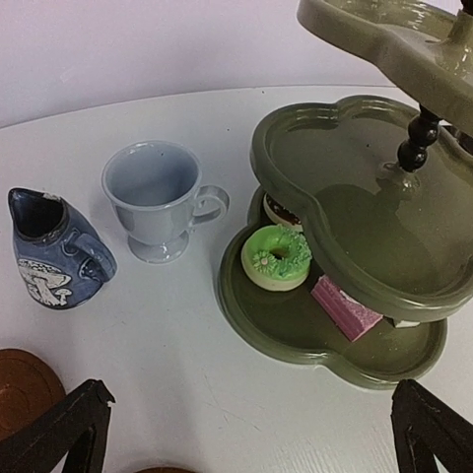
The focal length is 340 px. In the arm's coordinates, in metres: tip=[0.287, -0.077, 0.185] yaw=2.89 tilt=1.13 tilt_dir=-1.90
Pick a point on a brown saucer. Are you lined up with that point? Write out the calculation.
Brown saucer: pixel (6, 394)
Going straight down, the gripper lands at: (216, 440)
Offset right in the picture ≈ -0.187 m
Offset up in the picture ≈ 0.007 m
Picture right, in the arm's axes = (cos(yaw), sin(yaw)) = (cos(2.89), sin(2.89)) = (-0.969, 0.249)
Picture up, in the arm's axes = (-sin(yaw), cos(yaw)) = (-0.249, -0.969)
Move = offset right * picture right + offset up * picture up = -0.187 * (-0.969, 0.249) + 0.007 * (-0.249, -0.969) = (0.179, -0.053) m
Goal = tip + move = (0.287, -0.077) + (0.179, -0.053) = (0.466, -0.130) m
Distance to move = sqrt(0.179^2 + (-0.053)^2) = 0.187 m
Lined up (within 0.02 m)? 0.187 >= 0.02, so no
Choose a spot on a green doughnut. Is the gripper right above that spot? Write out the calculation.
Green doughnut: pixel (277, 258)
Going straight down, the gripper lands at: (216, 440)
Offset right in the picture ≈ 0.050 m
Offset up in the picture ≈ 0.168 m
Picture right, in the arm's axes = (cos(yaw), sin(yaw)) = (cos(2.89), sin(2.89)) = (-0.969, 0.249)
Picture up, in the arm's axes = (-sin(yaw), cos(yaw)) = (-0.249, -0.969)
Move = offset right * picture right + offset up * picture up = 0.050 * (-0.969, 0.249) + 0.168 * (-0.249, -0.969) = (-0.090, -0.150) m
Goal = tip + move = (0.287, -0.077) + (-0.090, -0.150) = (0.197, -0.227) m
Distance to move = sqrt((-0.090)^2 + (-0.150)^2) = 0.175 m
Lined up (within 0.02 m)? 0.175 >= 0.02, so no
